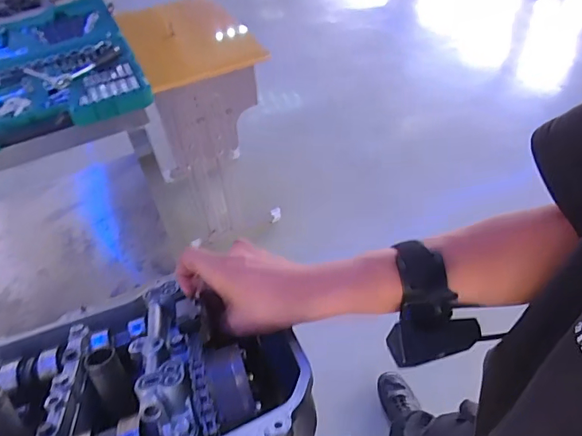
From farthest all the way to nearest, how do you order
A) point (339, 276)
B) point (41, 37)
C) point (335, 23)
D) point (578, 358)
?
point (335, 23)
point (41, 37)
point (339, 276)
point (578, 358)

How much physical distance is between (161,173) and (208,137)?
198 millimetres

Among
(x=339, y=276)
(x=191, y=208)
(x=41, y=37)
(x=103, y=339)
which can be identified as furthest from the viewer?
(x=191, y=208)

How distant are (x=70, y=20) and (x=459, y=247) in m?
1.440

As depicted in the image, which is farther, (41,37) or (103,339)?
(41,37)

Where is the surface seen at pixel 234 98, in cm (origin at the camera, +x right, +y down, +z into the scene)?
(-16.8, -36.0, 135.7)

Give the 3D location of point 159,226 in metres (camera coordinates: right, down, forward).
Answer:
(-0.447, 0.027, 1.570)

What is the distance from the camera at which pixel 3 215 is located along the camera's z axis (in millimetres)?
1721

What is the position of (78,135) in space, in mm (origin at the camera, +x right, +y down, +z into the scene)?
(-493, -193, 1058)

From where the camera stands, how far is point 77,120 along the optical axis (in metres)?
1.029

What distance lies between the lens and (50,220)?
176.7cm

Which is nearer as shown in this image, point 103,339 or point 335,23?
point 103,339

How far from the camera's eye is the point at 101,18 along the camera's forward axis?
1.315m

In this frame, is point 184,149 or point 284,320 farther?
point 184,149

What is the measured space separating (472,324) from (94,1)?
154.6 centimetres

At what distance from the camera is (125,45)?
3.894 ft

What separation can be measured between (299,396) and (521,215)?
0.226 metres

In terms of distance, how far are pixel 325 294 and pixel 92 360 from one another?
7.64 inches

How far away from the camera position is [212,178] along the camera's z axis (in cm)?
165.9

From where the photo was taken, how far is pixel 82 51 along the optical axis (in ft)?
3.919

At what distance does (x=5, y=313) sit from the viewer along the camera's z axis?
1472 mm

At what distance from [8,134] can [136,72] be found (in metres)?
0.317

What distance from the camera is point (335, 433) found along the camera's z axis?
4.277 ft
